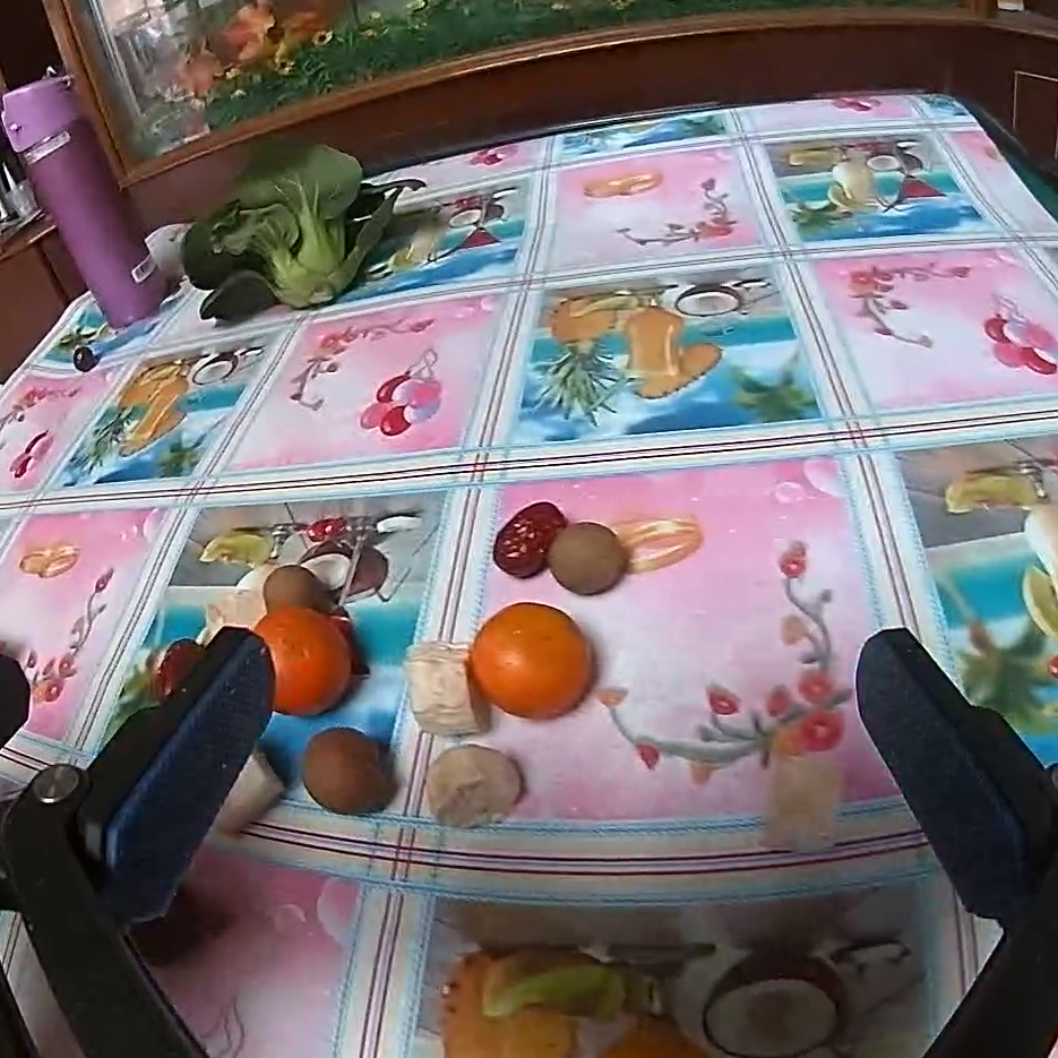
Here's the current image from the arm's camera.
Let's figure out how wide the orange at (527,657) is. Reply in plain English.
My estimate is 3.3cm.

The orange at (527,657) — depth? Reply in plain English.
Its depth is about 17.6cm.

